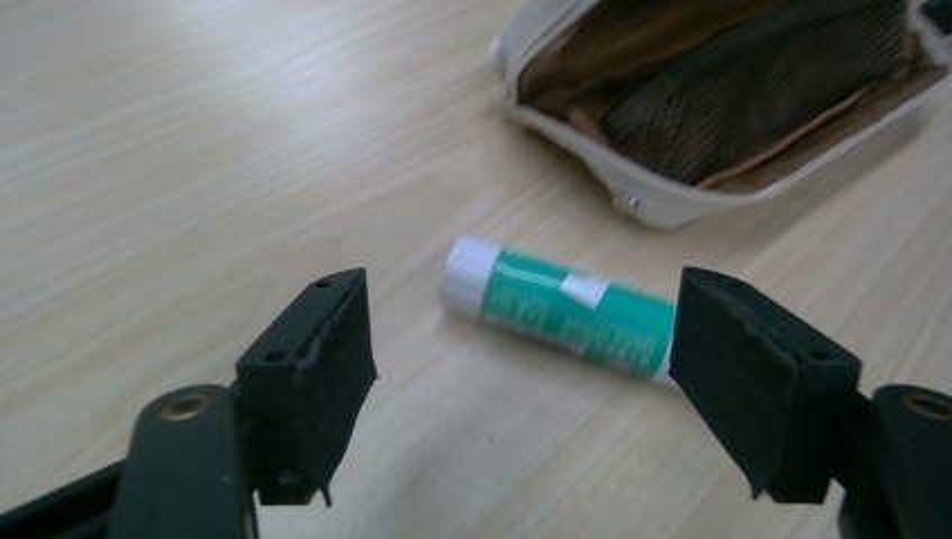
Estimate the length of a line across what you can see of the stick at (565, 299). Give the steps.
Real size ≈ 2.4 cm
Opposite edges: (550, 345), (574, 272)
Size in pixels = √((574 - 550)² + (345 - 272)²) = 77 px
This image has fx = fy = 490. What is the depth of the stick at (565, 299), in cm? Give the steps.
Distance = focal length · real size / size in pixels = 490 · 2.4 / 77 = 15.3 cm
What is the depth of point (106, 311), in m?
0.17
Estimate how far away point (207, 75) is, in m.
0.23
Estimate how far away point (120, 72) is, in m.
0.23
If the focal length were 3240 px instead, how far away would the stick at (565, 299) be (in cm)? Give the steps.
Distance = focal length · real size / size in pixels = 3240 · 2.4 / 77 = 101.0 cm
